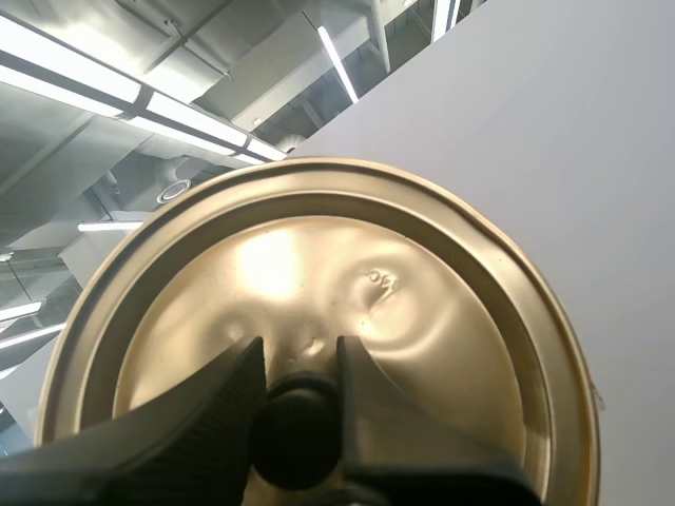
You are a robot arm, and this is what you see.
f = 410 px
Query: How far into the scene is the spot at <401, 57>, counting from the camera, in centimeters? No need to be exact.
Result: 207 centimeters.
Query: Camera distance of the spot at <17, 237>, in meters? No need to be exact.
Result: 1.10 meters.
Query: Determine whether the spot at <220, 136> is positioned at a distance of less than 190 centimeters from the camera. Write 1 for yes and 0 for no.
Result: 1
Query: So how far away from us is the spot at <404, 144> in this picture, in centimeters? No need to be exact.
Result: 30 centimeters.
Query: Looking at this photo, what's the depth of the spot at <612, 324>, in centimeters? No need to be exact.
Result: 25 centimeters.
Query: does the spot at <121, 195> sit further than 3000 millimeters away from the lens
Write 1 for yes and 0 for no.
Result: 0
